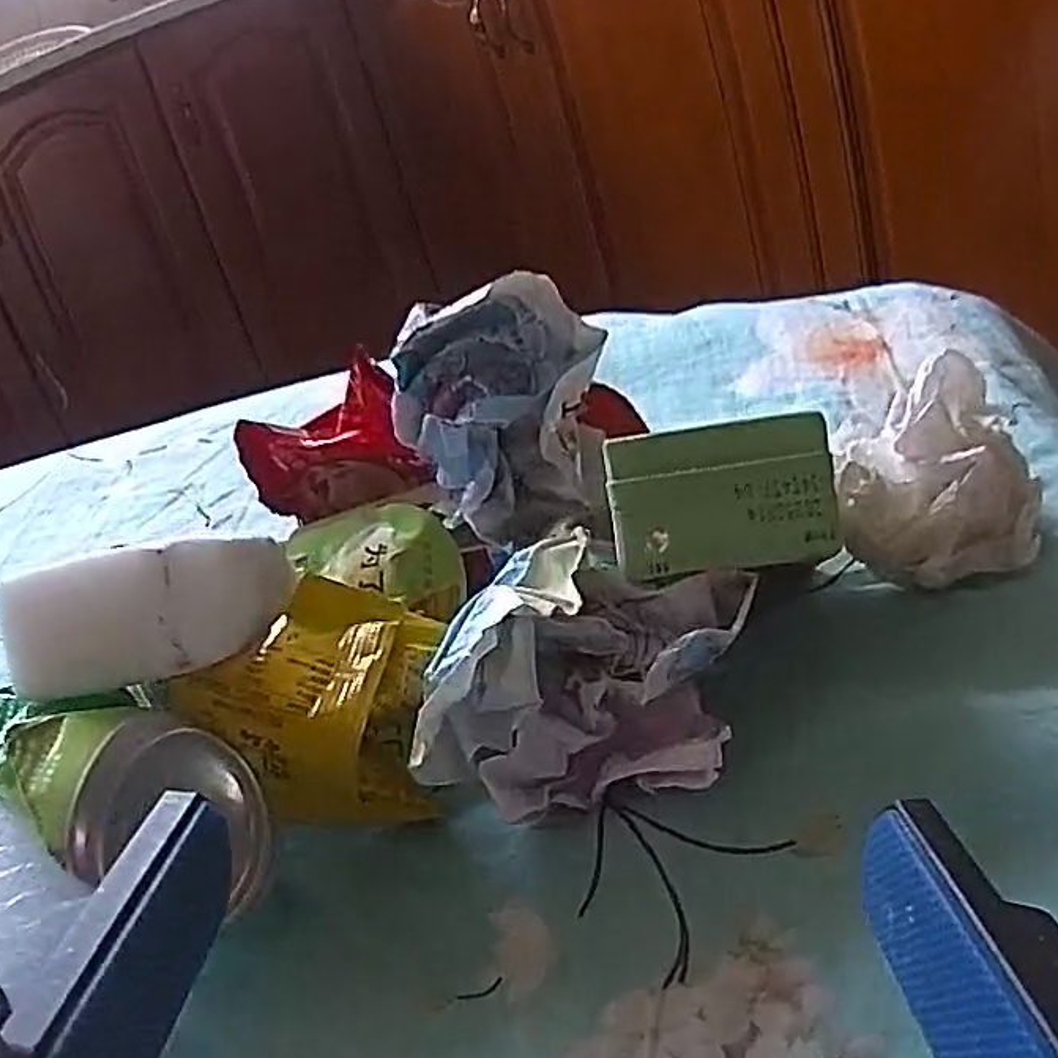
1.2 cm: is the green box at x=708, y=497 wider than that? Return a boolean. true
real length of the green box at x=708, y=497? Maybe 4.4 cm.
Which object has the greater depth, the white tissue at x=935, y=491 or the green box at x=708, y=497? The white tissue is further away.
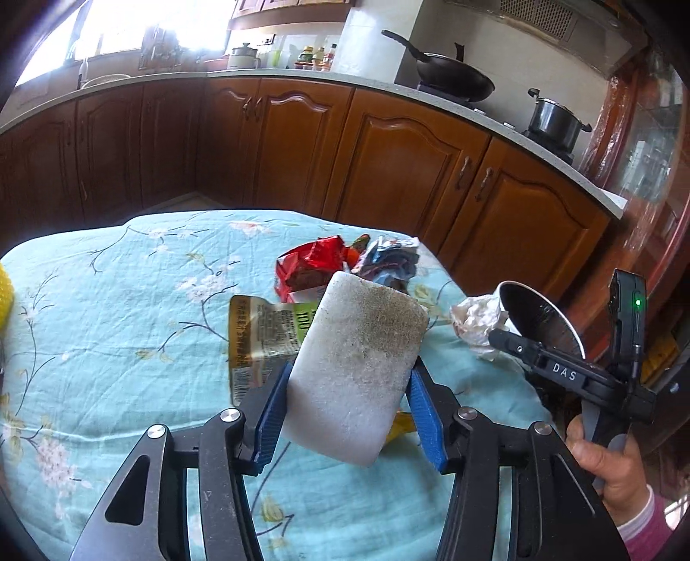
3 cm: is the dirty white sponge block at x=355, y=359 wider than that? Return a boolean. true
Which object has the greater depth, the dirty white sponge block at x=355, y=359 or the wok at x=449, y=74? The wok is further away.
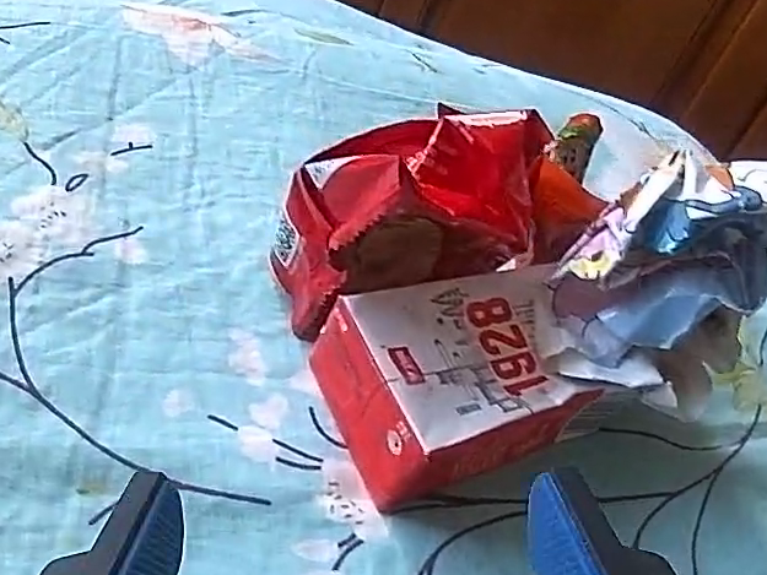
2.4 cm: is the red wrapper at x=436, y=196 wider than that? Return a boolean. true
